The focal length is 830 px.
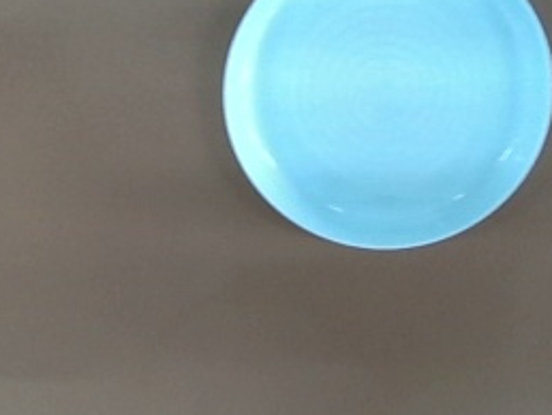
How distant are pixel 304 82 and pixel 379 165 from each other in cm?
6.8

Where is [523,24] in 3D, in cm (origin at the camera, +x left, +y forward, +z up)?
(-13.4, 45.3, 9.9)

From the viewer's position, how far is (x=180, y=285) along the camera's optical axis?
55.5 centimetres

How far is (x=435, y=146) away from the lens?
0.495 m

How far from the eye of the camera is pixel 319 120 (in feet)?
1.630

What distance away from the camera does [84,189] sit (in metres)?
0.536

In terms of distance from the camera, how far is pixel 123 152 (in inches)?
20.59

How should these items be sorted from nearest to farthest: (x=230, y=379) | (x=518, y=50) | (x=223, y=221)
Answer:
(x=518, y=50), (x=223, y=221), (x=230, y=379)

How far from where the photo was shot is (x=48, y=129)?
0.522m

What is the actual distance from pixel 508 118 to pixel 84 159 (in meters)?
0.261

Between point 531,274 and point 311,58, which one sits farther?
point 531,274

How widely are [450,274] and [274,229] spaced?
0.116 metres

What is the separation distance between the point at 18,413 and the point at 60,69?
270 millimetres

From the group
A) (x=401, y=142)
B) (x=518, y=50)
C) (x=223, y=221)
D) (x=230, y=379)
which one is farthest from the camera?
(x=230, y=379)

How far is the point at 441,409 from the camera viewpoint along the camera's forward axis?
1.871 feet

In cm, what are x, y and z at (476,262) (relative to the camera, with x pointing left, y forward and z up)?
(-12.6, 52.4, -3.5)

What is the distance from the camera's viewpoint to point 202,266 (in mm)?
548

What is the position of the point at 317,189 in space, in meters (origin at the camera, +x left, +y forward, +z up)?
(-0.026, 0.511, 0.011)

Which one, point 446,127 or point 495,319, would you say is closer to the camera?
point 446,127

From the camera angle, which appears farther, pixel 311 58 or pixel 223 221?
pixel 223 221

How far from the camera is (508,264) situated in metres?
0.522

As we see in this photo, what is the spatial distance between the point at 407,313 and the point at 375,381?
59 millimetres

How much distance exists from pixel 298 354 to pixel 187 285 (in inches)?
3.53
